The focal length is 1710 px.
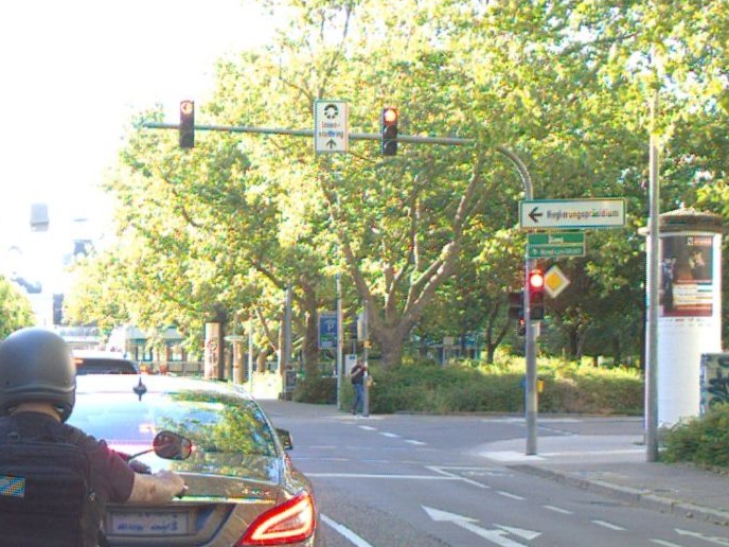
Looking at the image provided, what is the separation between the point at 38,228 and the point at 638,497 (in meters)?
32.1

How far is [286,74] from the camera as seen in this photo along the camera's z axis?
53.7m

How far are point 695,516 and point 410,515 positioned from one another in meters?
3.47

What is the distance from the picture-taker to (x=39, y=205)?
168ft

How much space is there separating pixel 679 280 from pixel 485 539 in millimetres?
18443

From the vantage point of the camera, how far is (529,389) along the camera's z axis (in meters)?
51.7

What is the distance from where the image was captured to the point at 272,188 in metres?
61.2

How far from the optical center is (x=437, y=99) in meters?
50.0

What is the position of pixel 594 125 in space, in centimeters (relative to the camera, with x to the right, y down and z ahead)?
(743, -457, 5800)

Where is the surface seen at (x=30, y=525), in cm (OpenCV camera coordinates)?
(-93, 67, 468)

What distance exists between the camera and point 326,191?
55769 millimetres

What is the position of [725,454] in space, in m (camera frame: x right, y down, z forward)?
(5.05, 2.45, 25.06)

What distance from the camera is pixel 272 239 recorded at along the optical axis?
70.3 m

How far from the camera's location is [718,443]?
83.3ft

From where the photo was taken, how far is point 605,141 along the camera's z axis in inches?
2082
